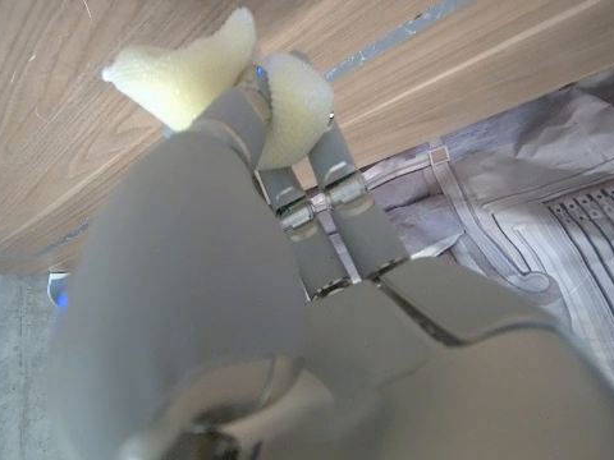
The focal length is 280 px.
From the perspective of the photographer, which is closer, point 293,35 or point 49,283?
point 293,35

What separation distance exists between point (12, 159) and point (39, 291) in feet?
2.317

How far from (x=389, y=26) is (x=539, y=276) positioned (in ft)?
1.262

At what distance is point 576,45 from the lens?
358 mm

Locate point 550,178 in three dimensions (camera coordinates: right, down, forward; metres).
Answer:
(0.328, -0.064, 0.446)

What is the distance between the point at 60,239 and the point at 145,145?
40.3 cm

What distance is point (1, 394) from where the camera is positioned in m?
0.630

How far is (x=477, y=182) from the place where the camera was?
18.76 inches

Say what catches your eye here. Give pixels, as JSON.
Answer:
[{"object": "sponge", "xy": [236, 69]}]

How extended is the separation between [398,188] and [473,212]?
0.118 metres

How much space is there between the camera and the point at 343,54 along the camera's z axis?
0.272m

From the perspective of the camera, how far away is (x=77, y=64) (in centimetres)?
20.0

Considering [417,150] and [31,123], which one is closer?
[31,123]

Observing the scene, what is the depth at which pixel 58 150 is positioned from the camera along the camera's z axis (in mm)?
282

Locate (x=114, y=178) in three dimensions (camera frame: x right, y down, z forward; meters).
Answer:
(-0.270, -0.067, 0.365)

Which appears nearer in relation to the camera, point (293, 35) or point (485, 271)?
point (293, 35)

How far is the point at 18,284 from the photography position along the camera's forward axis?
708 millimetres

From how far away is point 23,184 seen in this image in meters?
0.325
